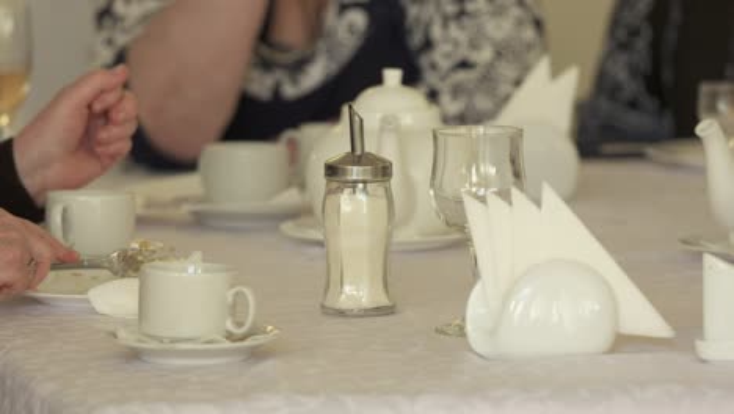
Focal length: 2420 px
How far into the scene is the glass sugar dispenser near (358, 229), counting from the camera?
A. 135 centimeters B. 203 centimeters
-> B
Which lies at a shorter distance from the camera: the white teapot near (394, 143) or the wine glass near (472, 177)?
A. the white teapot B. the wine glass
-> B
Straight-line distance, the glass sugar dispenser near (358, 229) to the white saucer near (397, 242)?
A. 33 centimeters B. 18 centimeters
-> A
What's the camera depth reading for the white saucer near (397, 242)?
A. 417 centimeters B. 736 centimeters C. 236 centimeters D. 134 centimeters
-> C
